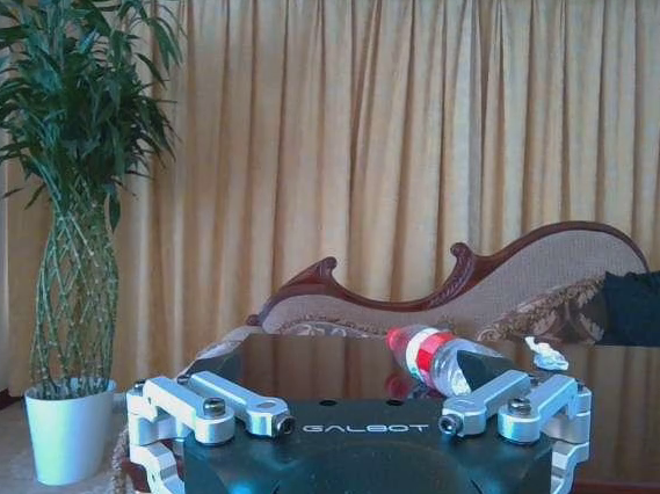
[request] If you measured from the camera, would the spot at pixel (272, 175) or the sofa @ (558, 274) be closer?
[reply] the sofa @ (558, 274)
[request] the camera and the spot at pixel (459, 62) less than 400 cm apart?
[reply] Yes
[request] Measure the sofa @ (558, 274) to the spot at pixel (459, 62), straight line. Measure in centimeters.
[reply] Estimated: 124.4 cm.
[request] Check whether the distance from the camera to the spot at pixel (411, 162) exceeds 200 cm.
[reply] Yes
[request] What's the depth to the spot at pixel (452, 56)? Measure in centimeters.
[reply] Maybe 240.3 cm.
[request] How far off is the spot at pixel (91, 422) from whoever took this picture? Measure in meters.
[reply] Approximately 1.736 m.
